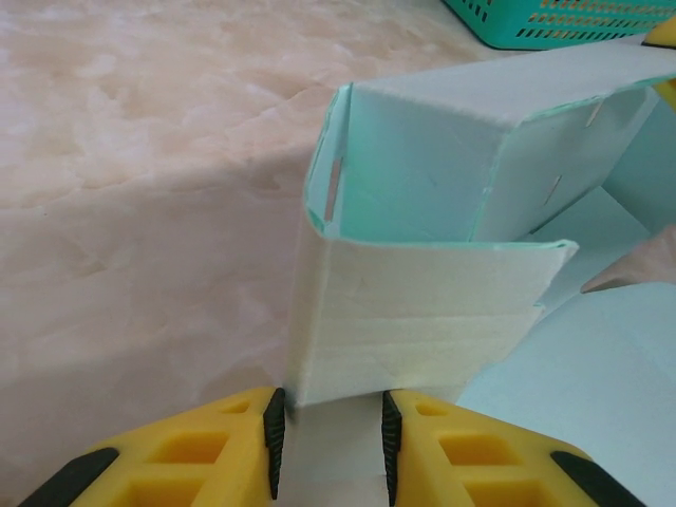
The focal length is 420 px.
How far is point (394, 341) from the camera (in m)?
0.079
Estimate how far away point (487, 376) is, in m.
0.171
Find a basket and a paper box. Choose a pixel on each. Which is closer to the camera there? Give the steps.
Basket: at (505, 23), depth ≈ 32.6 cm
Paper box: at (454, 187), depth ≈ 7.4 cm
Comparison: 7.4 < 32.6
Closer to the camera: paper box
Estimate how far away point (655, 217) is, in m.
0.245
